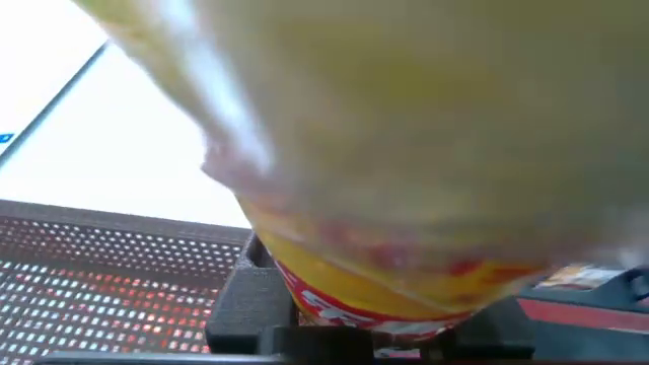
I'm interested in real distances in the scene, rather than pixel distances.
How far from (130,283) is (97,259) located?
0.040 meters

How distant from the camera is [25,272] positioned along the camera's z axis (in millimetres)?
333

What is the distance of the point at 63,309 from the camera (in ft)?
1.050

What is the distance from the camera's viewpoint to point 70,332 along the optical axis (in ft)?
1.025

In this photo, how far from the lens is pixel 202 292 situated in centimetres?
32.9

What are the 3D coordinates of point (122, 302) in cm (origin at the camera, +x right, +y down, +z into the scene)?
(-19.7, 11.2, 32.4)

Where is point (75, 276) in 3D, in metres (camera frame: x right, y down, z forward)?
(-0.249, 0.088, 0.332)

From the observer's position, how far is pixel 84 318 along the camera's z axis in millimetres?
318

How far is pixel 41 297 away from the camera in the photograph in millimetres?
324

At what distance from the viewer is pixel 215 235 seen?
305 millimetres

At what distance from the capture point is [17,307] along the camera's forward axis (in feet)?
1.049

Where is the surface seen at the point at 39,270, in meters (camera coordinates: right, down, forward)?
(-0.288, 0.083, 0.335)

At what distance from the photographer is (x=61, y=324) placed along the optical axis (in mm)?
315

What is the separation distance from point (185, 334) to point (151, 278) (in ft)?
0.217
